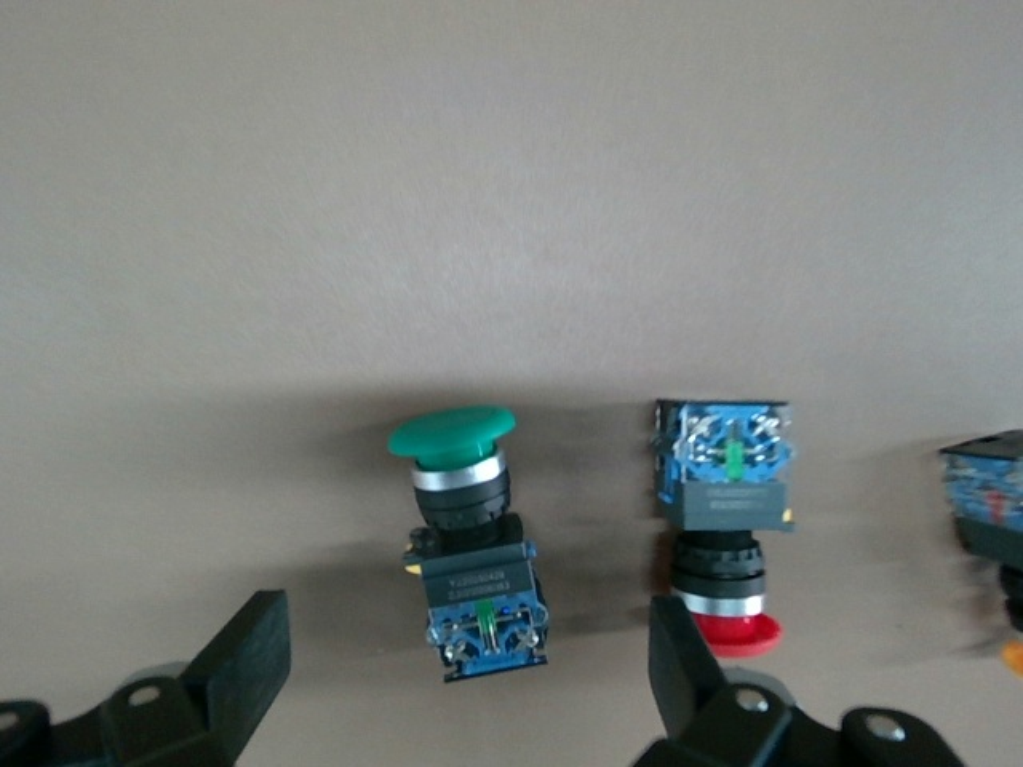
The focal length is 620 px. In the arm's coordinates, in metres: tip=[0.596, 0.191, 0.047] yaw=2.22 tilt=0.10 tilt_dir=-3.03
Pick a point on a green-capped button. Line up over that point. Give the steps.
Green-capped button: at (465, 536)
Where the gripper would land: (475, 581)
Gap right in the picture ≈ -0.002 m
Gap up in the picture ≈ 0.013 m
Picture right, in the arm's axes = (cos(yaw), sin(yaw)) = (cos(2.22), sin(2.22)) = (-0.605, 0.797)
Picture up, in the arm's axes = (-sin(yaw), cos(yaw)) = (-0.797, -0.605)
Move = gap right × picture right + gap up × picture up = -0.002 × (-0.605, 0.797) + 0.013 × (-0.797, -0.605) = (-0.009, -0.009) m
Target = tip + move = (0.596, 0.191) + (-0.009, -0.009) = (0.587, 0.182) m
Distance to move = √((-0.009)² + (-0.009)²) = 0.013 m
Lined up already (within 0.02 m)? 0.013 < 0.02, so yes
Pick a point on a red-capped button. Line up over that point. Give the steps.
Red-capped button: at (723, 545)
Where the gripper would land: (475, 581)
Gap right in the picture ≈ 0.078 m
Gap up in the picture ≈ 0.007 m
Picture right, in the arm's axes = (cos(yaw), sin(yaw)) = (cos(2.22), sin(2.22)) = (-0.605, 0.797)
Picture up, in the arm's axes = (-sin(yaw), cos(yaw)) = (-0.797, -0.605)
Move = gap right × picture right + gap up × picture up = 0.078 × (-0.605, 0.797) + 0.007 × (-0.797, -0.605) = (-0.053, 0.058) m
Target = tip + move = (0.596, 0.191) + (-0.053, 0.058) = (0.543, 0.249) m
Distance to move = √((-0.053)² + 0.058²) = 0.079 m
Lined up already (within 0.02 m)? 0.079 ≥ 0.02, so no
